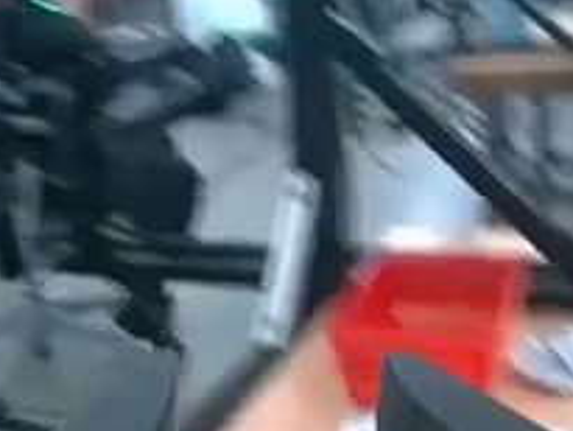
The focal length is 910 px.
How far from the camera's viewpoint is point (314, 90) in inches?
28.94

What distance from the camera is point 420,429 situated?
0.295ft

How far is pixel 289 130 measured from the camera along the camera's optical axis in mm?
750

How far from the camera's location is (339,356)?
2.097 feet

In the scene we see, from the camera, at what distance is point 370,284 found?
74.6 cm

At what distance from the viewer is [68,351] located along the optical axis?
2235 mm

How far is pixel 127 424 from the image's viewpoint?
0.081 metres

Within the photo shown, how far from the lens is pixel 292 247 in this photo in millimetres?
742

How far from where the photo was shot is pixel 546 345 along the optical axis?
0.696 meters

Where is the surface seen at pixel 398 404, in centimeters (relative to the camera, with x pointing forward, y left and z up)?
(9.7, -1.1, -2.0)
